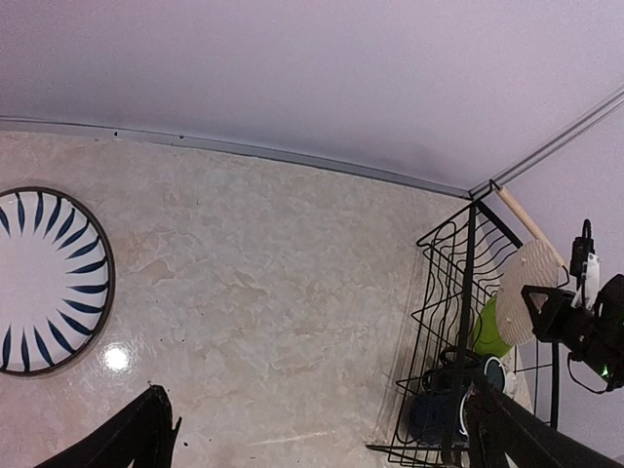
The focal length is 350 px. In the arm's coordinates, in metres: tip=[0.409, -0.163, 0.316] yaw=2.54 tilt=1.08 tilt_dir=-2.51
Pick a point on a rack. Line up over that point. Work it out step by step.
Rack: pixel (471, 275)
Where the gripper would land: (168, 406)
Gap right in the picture: about 0.340 m
Gap up in the picture: about 0.163 m
Picture right, in the arm's axes = (cos(yaw), sin(yaw)) = (cos(2.54), sin(2.54)) = (-0.824, 0.566)
Picture up, in the arm's axes = (-sin(yaw), cos(yaw)) = (-0.566, -0.824)
Move = gap right * picture right + gap up * picture up = 0.340 * (-0.824, 0.566) + 0.163 * (-0.566, -0.824) = (-0.372, 0.058) m
Goal = tip + move = (0.409, -0.163) + (-0.372, 0.058) = (0.037, -0.105) m
Length of the move = sqrt((-0.372)^2 + 0.058^2) = 0.376 m
Lined up before moving (within 0.02 m)? 0.376 >= 0.02, so no
